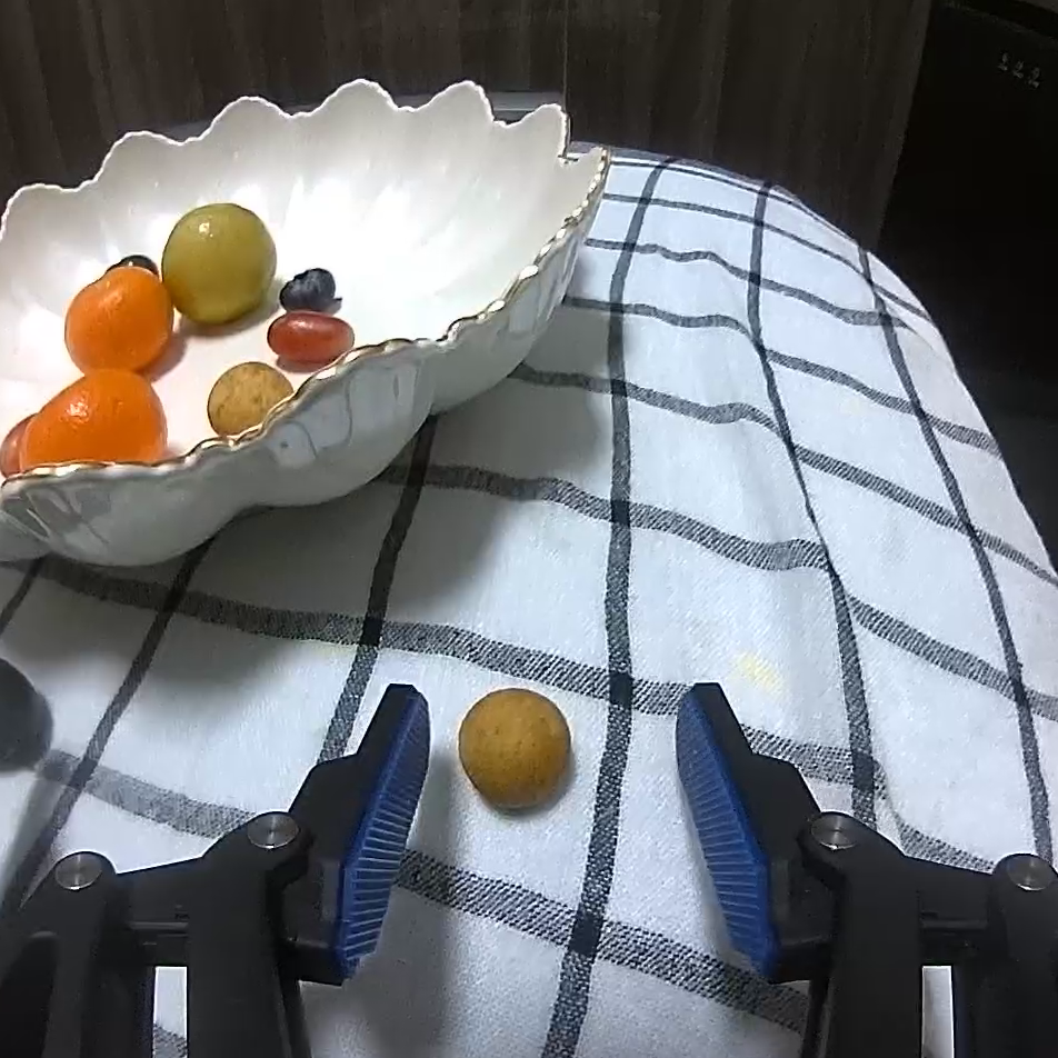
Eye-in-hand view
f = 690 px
What's the minimum gripper opening that fits around the tan round fruit at [516, 748]?
1: 22 millimetres 2: 33 millimetres
Answer: 1
